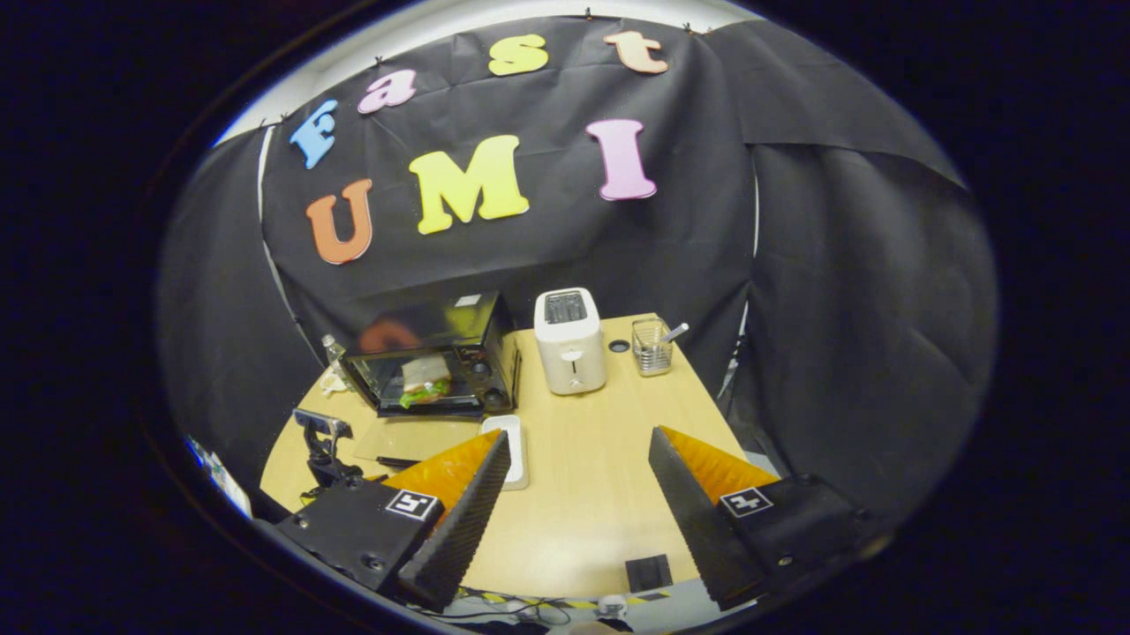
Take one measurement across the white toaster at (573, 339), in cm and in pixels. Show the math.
True span ≈ 12.4 cm
Endpoints: (538, 346), (602, 335)
Span in the image = √((602 - 538)² + (346 - 335)²) = 65 px
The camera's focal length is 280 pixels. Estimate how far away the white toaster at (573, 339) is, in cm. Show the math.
Depth = focal length · true span / span in the image = 280 · 12.4 / 65 = 53.4 cm
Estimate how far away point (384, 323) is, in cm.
58.0
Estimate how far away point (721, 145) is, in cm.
64.5
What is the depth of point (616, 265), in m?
0.871
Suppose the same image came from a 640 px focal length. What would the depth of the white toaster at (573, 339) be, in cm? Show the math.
Depth = focal length · true span / span in the image = 640 · 12.4 / 65 = 122.1 cm
